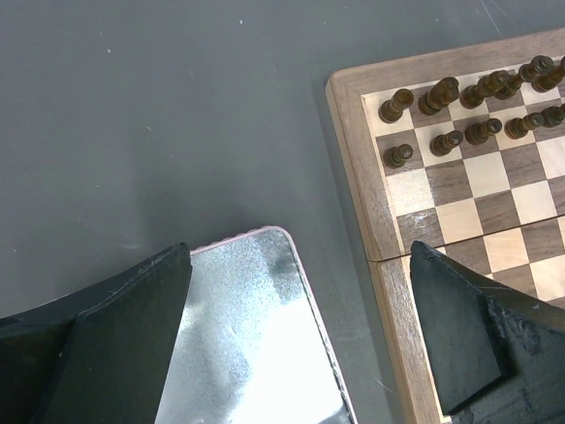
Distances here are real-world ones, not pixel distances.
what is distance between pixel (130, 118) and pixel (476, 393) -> Estimated: 282 mm.
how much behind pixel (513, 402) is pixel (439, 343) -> Roughly 40 mm.
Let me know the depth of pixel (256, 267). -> Its depth is about 285 mm.
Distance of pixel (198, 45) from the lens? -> It's roughly 297 mm from the lens.
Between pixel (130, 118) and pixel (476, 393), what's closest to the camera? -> Pixel (476, 393) is closer to the camera.
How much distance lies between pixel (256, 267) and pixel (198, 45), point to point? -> It comes to 179 mm.
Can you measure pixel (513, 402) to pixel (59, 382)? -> Approximately 89 mm.
